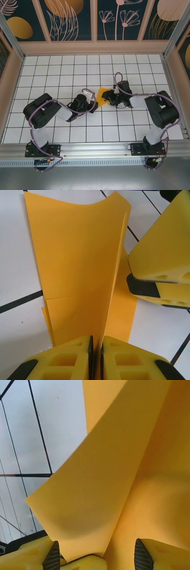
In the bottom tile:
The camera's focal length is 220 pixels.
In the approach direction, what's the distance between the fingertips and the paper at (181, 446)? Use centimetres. 1.3 cm
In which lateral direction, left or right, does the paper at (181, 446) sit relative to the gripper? Right
